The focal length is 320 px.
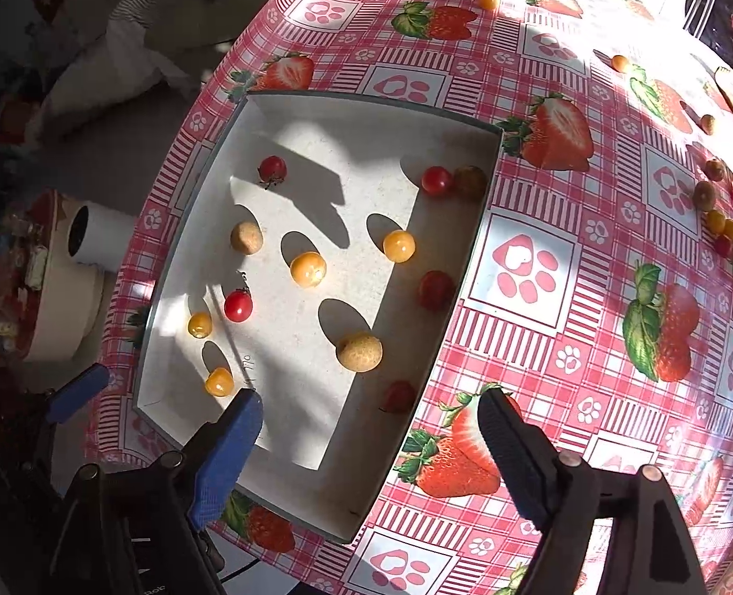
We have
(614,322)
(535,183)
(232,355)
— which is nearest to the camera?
(614,322)

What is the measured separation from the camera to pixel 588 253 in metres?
0.19

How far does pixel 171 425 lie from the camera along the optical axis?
224 mm

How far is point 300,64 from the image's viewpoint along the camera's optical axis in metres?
0.26

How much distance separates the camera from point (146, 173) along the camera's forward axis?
1092 mm

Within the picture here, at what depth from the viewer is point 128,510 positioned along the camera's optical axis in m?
0.06

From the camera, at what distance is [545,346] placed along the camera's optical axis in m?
0.19

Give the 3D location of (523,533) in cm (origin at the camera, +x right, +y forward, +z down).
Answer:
(11.7, 17.2, 17.5)

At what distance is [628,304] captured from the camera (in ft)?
0.58

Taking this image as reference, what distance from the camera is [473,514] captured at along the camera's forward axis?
18.4 centimetres

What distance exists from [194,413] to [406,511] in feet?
0.63

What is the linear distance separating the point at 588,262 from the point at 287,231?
8.77 inches

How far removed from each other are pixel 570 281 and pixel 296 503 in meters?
0.25

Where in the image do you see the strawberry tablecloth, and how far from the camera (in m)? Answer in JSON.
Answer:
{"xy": [534, 276], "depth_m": 0.197}

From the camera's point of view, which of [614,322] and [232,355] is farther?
[232,355]

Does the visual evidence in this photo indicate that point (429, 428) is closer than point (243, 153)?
Yes

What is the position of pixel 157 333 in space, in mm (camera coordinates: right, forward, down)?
(-175, 229, 28)

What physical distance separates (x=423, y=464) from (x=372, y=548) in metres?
0.09
